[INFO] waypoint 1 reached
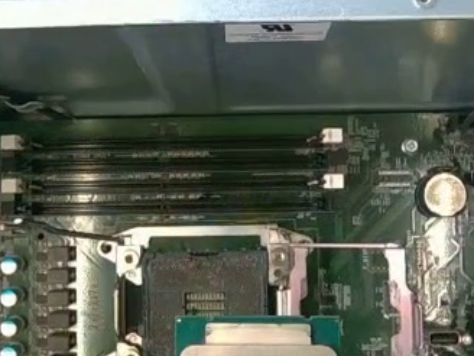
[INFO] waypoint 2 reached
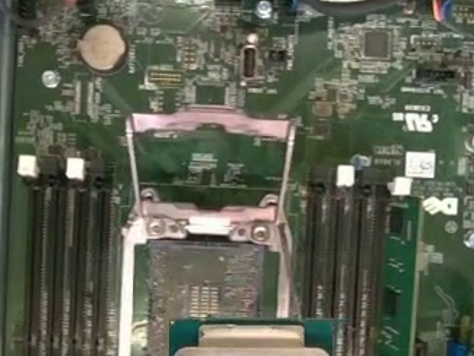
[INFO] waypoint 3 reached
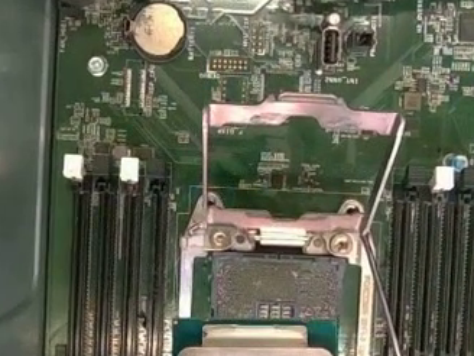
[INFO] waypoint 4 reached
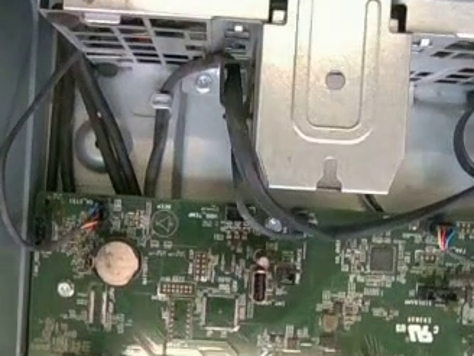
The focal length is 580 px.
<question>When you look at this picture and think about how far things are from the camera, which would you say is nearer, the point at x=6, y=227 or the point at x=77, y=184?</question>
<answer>the point at x=6, y=227</answer>
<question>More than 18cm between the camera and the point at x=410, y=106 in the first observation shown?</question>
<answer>yes</answer>
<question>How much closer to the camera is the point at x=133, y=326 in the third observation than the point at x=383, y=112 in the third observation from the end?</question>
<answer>4.0cm</answer>
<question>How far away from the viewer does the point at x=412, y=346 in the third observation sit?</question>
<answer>22.4cm</answer>
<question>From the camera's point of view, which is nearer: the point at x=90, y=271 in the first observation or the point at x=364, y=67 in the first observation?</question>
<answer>the point at x=364, y=67 in the first observation</answer>
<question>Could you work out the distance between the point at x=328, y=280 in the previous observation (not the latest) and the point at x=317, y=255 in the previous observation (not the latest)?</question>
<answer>1.0cm</answer>
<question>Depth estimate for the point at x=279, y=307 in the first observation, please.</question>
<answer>26.3cm</answer>
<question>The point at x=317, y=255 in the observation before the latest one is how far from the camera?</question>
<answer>22.3cm</answer>
